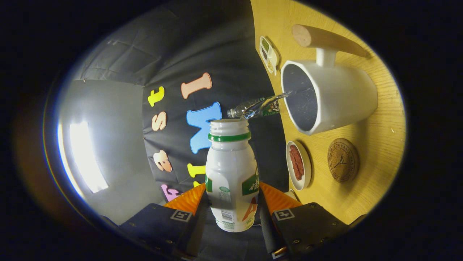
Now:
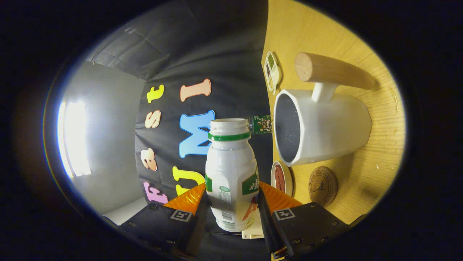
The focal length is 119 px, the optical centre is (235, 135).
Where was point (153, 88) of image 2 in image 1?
[153, 91]
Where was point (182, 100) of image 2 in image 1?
[185, 97]
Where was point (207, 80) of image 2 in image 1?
[205, 74]
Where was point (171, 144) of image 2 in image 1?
[181, 142]
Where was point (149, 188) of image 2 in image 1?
[168, 190]
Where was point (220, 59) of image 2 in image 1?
[214, 52]
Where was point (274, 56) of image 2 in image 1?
[267, 39]
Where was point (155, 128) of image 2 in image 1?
[163, 129]
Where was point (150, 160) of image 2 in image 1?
[164, 161]
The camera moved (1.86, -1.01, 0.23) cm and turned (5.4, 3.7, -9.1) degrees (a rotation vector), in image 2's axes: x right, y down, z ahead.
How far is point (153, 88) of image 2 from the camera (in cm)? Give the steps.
In image 1: (153, 91)
Lens distortion: too large to triangulate
Depth by eye ≈ 86.3 cm
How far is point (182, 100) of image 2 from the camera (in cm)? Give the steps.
In image 1: (185, 97)
Lens distortion: too large to triangulate
Depth by eye ≈ 81.0 cm
